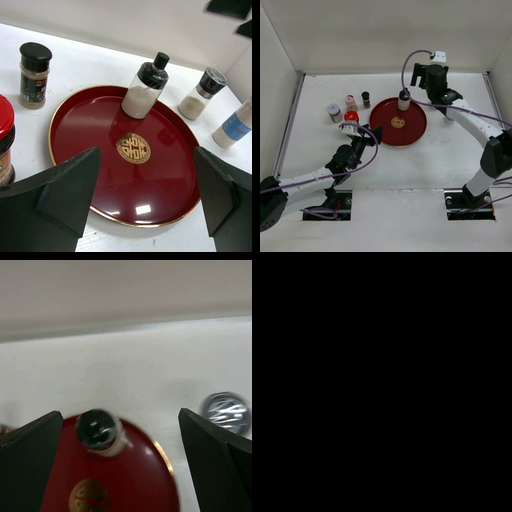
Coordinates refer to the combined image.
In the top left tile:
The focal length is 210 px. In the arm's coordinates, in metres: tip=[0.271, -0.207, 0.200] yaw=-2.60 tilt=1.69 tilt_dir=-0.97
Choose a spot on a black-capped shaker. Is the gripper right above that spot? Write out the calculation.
Black-capped shaker: pixel (34, 73)
Where the gripper would land: (84, 234)
Gap right in the image ≈ -0.138 m
Gap up in the image ≈ 0.179 m
Image right, in the arm's axes = (cos(yaw), sin(yaw)) = (cos(-2.60), sin(-2.60)) = (-0.857, -0.516)
Image up, in the arm's axes = (-sin(yaw), cos(yaw)) = (0.516, -0.857)
Move = gap right × image right + gap up × image up = -0.138 × (-0.857, -0.516) + 0.179 × (0.516, -0.857) = (0.211, -0.082) m
New position = tip + move = (0.271, -0.207) + (0.211, -0.082) = (0.482, -0.289) m
Distance to move = √(0.211² + (-0.082)²) = 0.226 m
Lined up (within 0.02 m)? 0.226 ≥ 0.02, so no
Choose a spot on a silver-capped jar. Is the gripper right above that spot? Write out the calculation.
Silver-capped jar: pixel (243, 119)
Where the gripper would land: (84, 234)
Gap right in the image ≈ 0.281 m
Gap up in the image ≈ 0.263 m
Image right, in the arm's axes = (cos(yaw), sin(yaw)) = (cos(-2.60), sin(-2.60)) = (-0.857, -0.516)
Image up, in the arm's axes = (-sin(yaw), cos(yaw)) = (0.516, -0.857)
Move = gap right × image right + gap up × image up = 0.281 × (-0.857, -0.516) + 0.263 × (0.516, -0.857) = (-0.105, -0.370) m
New position = tip + move = (0.271, -0.207) + (-0.105, -0.370) = (0.166, -0.577) m
Distance to move = √((-0.105)² + (-0.370)²) = 0.385 m
Lined up (within 0.02 m)? 0.385 ≥ 0.02, so no
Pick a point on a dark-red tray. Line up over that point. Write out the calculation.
Dark-red tray: pixel (83, 128)
Where the gripper would land: (84, 234)
Gap right in the image ≈ -0.044 m
Gap up in the image ≈ 0.171 m
Image right, in the arm's axes = (cos(yaw), sin(yaw)) = (cos(-2.60), sin(-2.60)) = (-0.857, -0.516)
Image up, in the arm's axes = (-sin(yaw), cos(yaw)) = (0.516, -0.857)
Move = gap right × image right + gap up × image up = -0.044 × (-0.857, -0.516) + 0.171 × (0.516, -0.857) = (0.126, -0.124) m
New position = tip + move = (0.271, -0.207) + (0.126, -0.124) = (0.397, -0.331) m
Distance to move = √(0.126² + (-0.124)²) = 0.177 m
Lined up to begin with (within 0.02 m)? 0.177 ≥ 0.02, so no
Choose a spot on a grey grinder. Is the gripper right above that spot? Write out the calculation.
Grey grinder: pixel (203, 93)
Where the gripper would land: (84, 234)
Gap right in the image ≈ 0.189 m
Gap up in the image ≈ 0.323 m
Image right, in the arm's axes = (cos(yaw), sin(yaw)) = (cos(-2.60), sin(-2.60)) = (-0.857, -0.516)
Image up, in the arm's axes = (-sin(yaw), cos(yaw)) = (0.516, -0.857)
Move = gap right × image right + gap up × image up = 0.189 × (-0.857, -0.516) + 0.323 × (0.516, -0.857) = (0.005, -0.374) m
New position = tip + move = (0.271, -0.207) + (0.005, -0.374) = (0.276, -0.581) m
Distance to move = √(0.005² + (-0.374)²) = 0.374 m
Lined up (within 0.02 m)? 0.374 ≥ 0.02, so no
